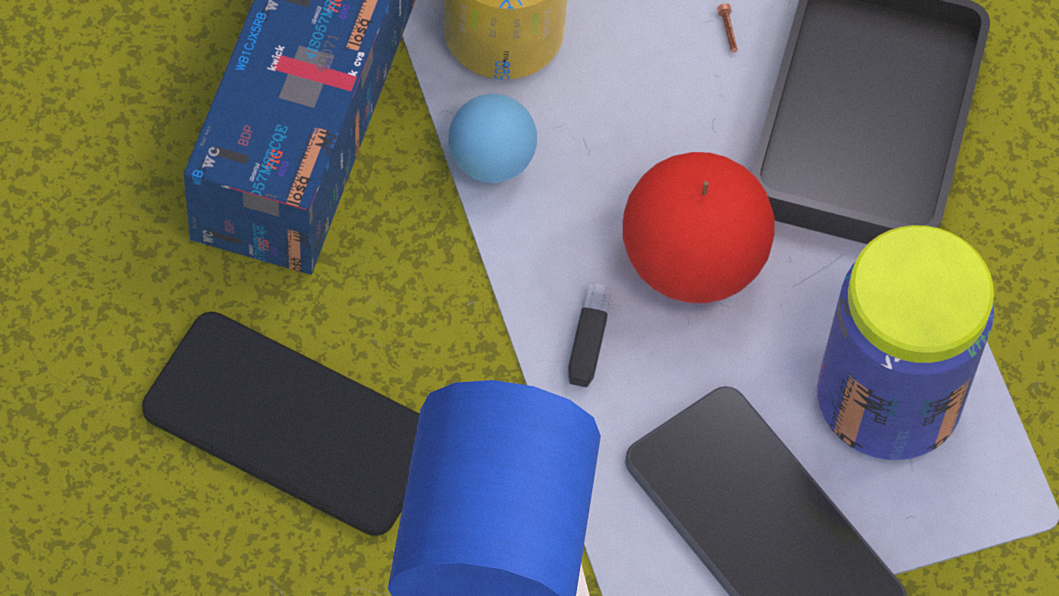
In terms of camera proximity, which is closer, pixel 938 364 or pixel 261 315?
pixel 938 364

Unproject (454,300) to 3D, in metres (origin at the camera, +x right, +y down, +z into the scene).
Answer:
(-0.038, 0.001, 1.772)

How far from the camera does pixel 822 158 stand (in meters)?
1.814

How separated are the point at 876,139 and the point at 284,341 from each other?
33.2 centimetres

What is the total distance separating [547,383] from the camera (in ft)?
5.739

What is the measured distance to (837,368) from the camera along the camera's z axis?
1690 mm

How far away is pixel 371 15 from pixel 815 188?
0.250 metres

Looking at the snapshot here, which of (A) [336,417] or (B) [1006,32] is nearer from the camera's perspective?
(A) [336,417]

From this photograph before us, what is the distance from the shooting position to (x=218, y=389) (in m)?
1.733

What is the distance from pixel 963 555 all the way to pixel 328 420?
324 millimetres

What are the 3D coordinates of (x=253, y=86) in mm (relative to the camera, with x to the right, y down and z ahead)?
(-139, -107, 1741)

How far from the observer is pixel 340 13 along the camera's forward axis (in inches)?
69.42

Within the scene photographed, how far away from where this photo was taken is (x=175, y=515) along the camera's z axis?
5.609ft

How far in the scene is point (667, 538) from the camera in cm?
171.2

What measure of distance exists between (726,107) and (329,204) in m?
0.224

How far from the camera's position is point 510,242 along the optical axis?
178.6cm
